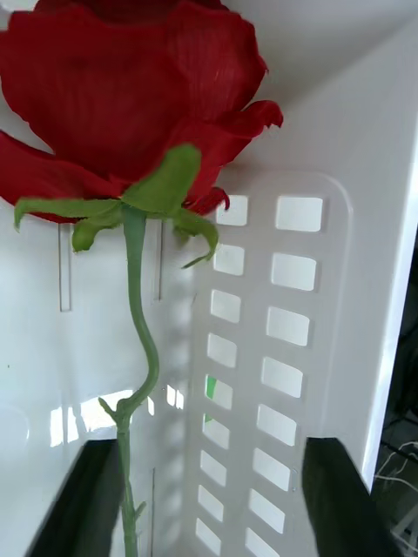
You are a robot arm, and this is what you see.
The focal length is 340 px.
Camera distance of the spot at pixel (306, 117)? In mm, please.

About 137 millimetres.

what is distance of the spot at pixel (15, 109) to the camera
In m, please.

Approximately 0.123 metres.

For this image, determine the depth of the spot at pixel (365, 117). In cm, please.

Roughly 12.0 centimetres.

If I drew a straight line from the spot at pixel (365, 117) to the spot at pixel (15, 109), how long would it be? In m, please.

roughly 0.126 metres

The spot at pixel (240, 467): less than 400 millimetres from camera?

yes

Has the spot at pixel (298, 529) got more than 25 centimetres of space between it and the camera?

no

